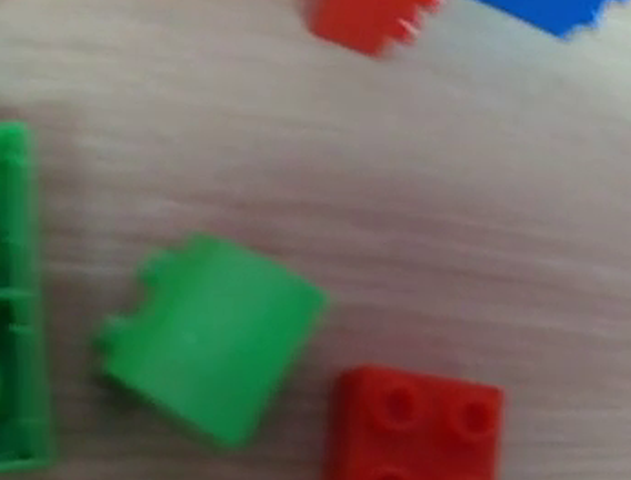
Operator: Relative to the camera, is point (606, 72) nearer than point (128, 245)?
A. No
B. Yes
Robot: A
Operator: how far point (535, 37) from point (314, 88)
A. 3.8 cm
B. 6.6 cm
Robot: B
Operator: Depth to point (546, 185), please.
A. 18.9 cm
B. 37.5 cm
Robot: A
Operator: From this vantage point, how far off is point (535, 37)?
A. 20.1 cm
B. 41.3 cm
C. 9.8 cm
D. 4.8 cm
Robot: A
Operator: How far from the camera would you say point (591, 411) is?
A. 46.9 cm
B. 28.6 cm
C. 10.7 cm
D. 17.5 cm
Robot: D
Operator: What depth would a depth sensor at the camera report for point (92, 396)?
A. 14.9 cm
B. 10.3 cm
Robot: A
